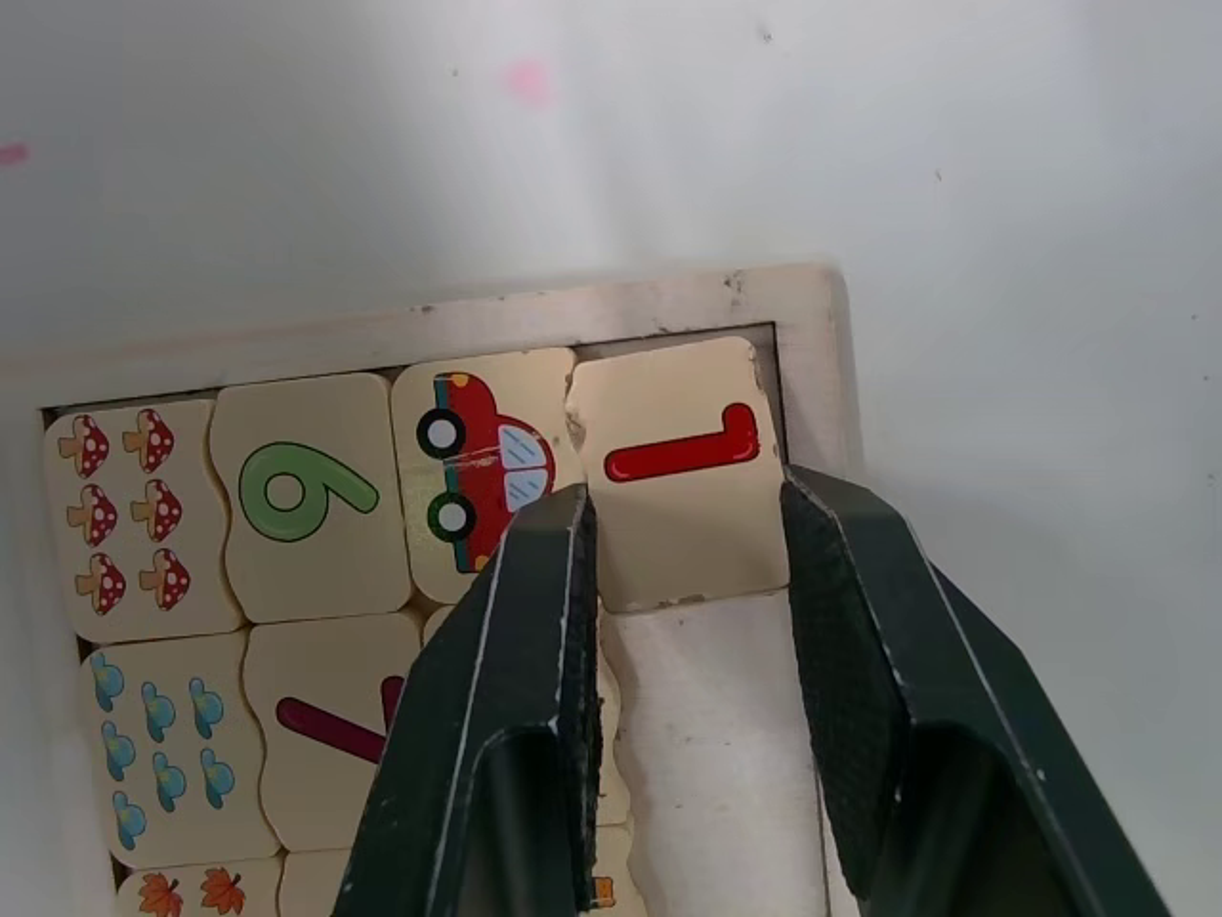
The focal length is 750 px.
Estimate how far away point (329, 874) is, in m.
0.116
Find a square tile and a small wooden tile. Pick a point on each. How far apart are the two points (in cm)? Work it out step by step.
Square tile: pixel (138, 501), depth: about 11.5 cm
Small wooden tile: pixel (482, 438), depth: about 11.0 cm
Difference in the image plane: about 5.5 cm
Depth difference = 11.5 - 11.0 = 0.5 cm
Distance = sqrt(difference in the image plane^2 + depth difference^2) = sqrt(5.5^2 + 0.5^2) = 5.5 cm
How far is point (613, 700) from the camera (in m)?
0.111
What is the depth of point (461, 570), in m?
0.111
